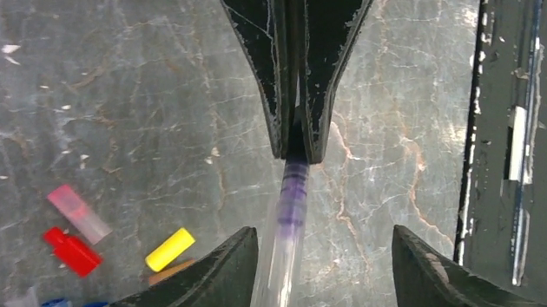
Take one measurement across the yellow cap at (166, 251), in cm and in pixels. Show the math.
True size ≈ 3.1 cm
Endpoints: (149, 266), (189, 233)
Apparent size = √((189 - 149)² + (266 - 233)²) = 52 px
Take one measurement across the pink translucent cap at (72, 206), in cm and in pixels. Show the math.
True size ≈ 3.9 cm
Endpoints: (55, 189), (102, 238)
Apparent size = √((102 - 55)² + (238 - 189)²) = 68 px
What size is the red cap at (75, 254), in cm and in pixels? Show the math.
True size ≈ 3.4 cm
Endpoints: (48, 230), (92, 269)
Apparent size = √((92 - 48)² + (269 - 230)²) = 59 px
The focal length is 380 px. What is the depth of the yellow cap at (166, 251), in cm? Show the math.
Distance = focal length × true size / apparent size = 380 × 3.1 / 52 = 22.7 cm
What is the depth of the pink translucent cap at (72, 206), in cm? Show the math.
Distance = focal length × true size / apparent size = 380 × 3.9 / 68 = 21.8 cm
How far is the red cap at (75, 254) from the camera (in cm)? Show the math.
Distance = focal length × true size / apparent size = 380 × 3.4 / 59 = 21.9 cm
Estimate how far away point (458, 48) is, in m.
0.326
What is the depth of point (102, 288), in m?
0.236
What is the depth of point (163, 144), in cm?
24.6
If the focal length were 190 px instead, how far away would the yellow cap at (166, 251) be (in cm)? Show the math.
Distance = focal length × true size / apparent size = 190 × 3.1 / 52 = 11.3 cm
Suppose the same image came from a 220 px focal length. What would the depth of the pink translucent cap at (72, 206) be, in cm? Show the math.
Distance = focal length × true size / apparent size = 220 × 3.9 / 68 = 12.6 cm
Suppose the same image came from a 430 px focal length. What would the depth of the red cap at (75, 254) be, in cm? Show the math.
Distance = focal length × true size / apparent size = 430 × 3.4 / 59 = 24.8 cm
